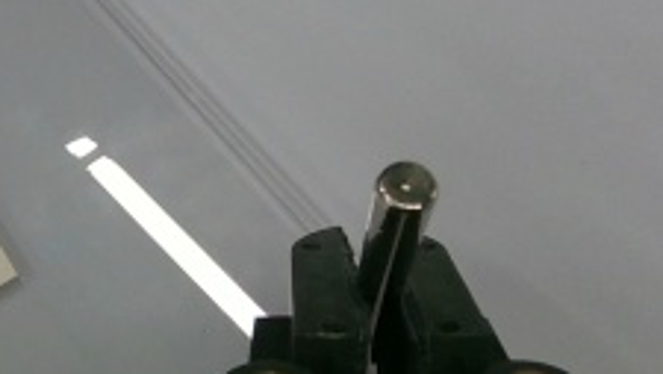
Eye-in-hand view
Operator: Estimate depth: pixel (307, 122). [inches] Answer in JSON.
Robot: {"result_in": 5.8}
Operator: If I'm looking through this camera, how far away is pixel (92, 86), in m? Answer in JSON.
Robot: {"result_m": 0.149}
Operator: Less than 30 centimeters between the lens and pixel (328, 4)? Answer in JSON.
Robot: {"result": true}
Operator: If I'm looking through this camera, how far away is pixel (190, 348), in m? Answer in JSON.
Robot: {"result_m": 0.119}
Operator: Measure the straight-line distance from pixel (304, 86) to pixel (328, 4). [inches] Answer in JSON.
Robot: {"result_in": 1.1}
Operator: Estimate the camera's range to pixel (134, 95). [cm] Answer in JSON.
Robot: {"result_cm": 14.9}
